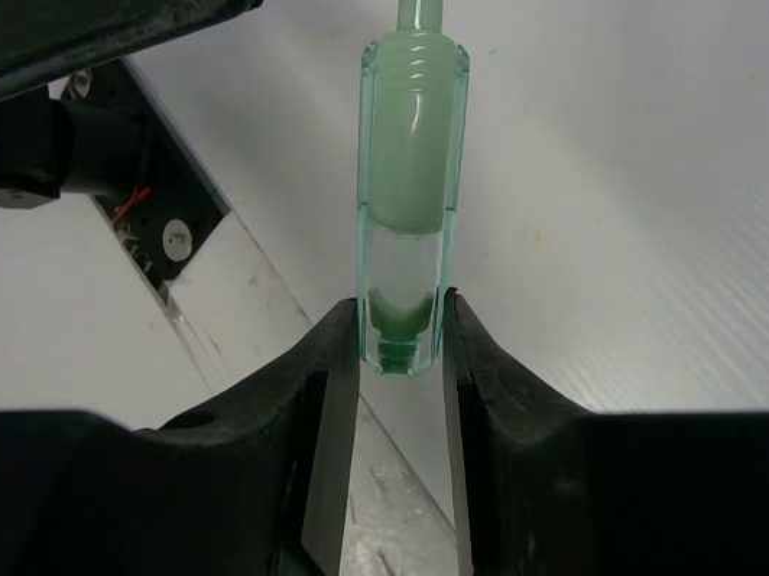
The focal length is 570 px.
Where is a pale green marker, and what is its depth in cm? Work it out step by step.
Pixel: (414, 70)
Edge pixels: (361, 139), (462, 142)
Apparent size = sqrt((462 - 361)**2 + (142 - 139)**2) = 101 px
Actual size ~ 2.5 cm
Distance = focal length * actual size / apparent size = 570 * 2.5 / 101 = 14.1 cm
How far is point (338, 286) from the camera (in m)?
0.340
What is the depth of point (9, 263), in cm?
51.8
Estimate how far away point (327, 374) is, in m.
0.094
